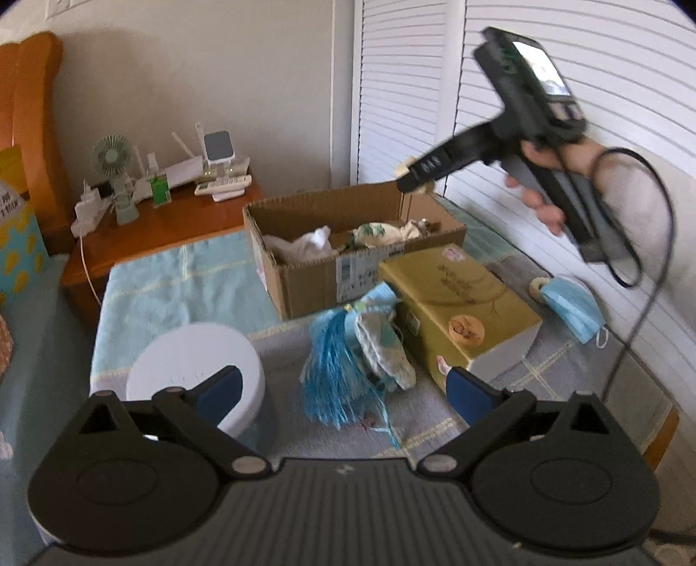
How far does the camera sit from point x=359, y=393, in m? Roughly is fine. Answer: 0.23
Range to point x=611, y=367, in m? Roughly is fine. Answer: 0.26
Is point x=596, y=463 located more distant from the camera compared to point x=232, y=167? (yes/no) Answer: no
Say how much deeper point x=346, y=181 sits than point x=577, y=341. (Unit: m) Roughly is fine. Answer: 0.76
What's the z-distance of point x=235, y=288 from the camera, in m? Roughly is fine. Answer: 0.36
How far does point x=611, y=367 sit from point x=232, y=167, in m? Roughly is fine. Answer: 0.87
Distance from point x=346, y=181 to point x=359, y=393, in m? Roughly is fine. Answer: 0.94
